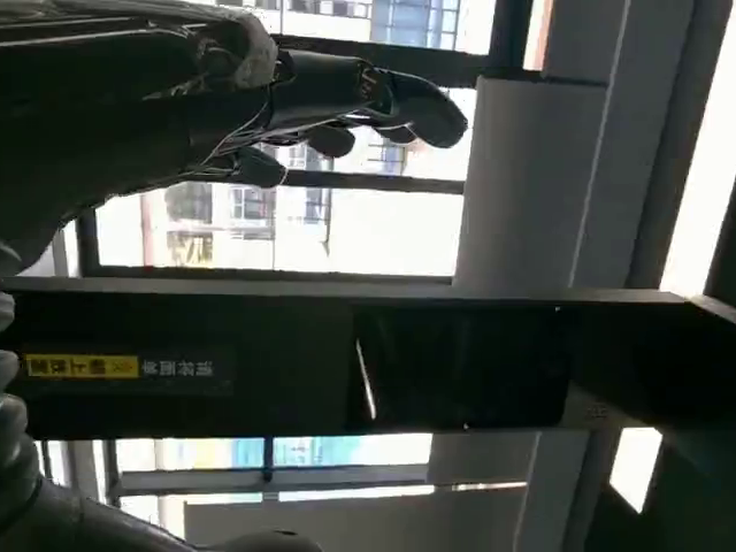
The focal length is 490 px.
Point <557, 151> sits 2.168m from the camera.
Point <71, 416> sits 0.433m from the camera.
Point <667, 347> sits 0.499m from the camera.
